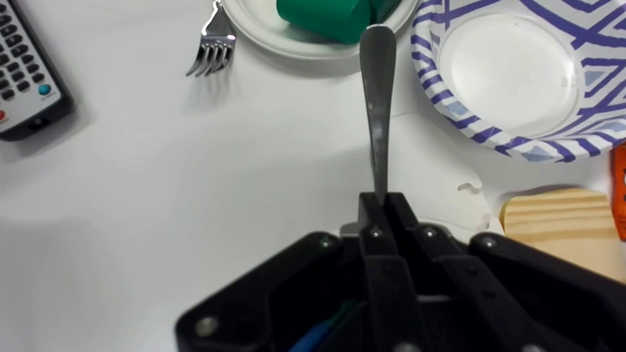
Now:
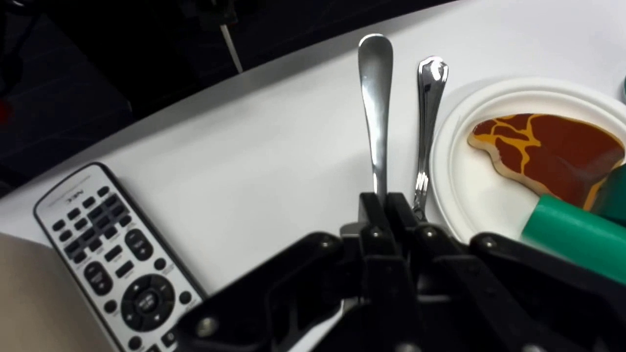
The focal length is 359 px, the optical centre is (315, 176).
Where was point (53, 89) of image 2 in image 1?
out of view
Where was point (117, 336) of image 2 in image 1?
out of view
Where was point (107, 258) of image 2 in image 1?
out of view
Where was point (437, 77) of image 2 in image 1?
out of view
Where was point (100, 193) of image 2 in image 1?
out of view
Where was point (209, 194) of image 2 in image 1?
out of view
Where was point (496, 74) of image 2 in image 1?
out of view
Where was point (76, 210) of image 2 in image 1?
out of view
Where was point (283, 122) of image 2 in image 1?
out of view
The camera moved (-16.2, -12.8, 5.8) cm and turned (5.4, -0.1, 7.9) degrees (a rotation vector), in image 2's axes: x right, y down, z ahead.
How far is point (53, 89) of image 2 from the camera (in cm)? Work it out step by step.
Same point in image 1: out of view, so can't triangulate
Depth by eye ≈ 111.6 cm
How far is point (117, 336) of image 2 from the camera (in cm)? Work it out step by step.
Same point in image 1: out of view, so can't triangulate
Depth by eye ≈ 19.3 cm
